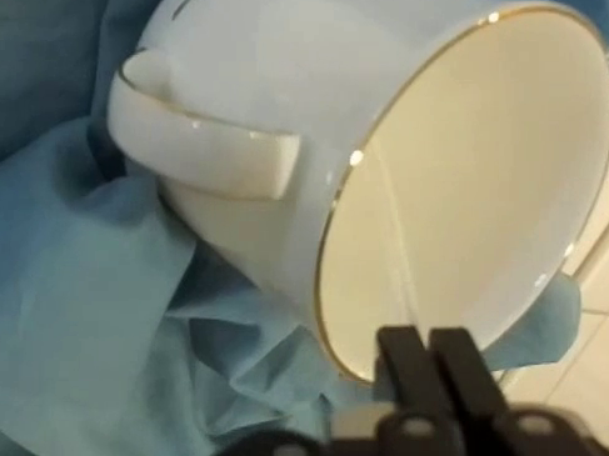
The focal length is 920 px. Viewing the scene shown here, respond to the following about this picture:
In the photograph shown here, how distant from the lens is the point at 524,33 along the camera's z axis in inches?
7.17

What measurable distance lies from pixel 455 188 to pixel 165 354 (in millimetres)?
97

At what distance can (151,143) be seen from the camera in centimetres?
16.7

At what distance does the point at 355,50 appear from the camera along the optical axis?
7.03 inches

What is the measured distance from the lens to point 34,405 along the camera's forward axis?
0.216 m

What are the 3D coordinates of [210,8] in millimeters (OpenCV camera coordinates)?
(-21, -49, 208)

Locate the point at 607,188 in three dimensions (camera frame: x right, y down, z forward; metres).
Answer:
(0.143, -0.018, 0.444)

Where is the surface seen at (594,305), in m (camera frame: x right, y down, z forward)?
(0.158, 0.043, 0.507)

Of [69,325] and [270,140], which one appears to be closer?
[270,140]

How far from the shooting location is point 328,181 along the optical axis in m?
0.171

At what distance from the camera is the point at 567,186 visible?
0.726 ft

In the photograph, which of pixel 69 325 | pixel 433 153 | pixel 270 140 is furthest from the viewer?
pixel 69 325

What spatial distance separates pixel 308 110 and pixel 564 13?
54 millimetres

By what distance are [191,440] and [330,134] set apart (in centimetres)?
12.4

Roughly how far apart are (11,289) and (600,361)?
0.433m

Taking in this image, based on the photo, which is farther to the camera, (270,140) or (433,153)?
(433,153)

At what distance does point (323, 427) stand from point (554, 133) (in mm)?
161

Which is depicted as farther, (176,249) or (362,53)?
(176,249)

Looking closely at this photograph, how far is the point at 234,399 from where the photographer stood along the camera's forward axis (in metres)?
0.274

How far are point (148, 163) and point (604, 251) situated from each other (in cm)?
36.0

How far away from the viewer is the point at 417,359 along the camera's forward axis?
0.152 meters

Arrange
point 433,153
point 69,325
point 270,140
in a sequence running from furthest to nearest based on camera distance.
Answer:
1. point 69,325
2. point 433,153
3. point 270,140

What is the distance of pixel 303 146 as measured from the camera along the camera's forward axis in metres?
0.175
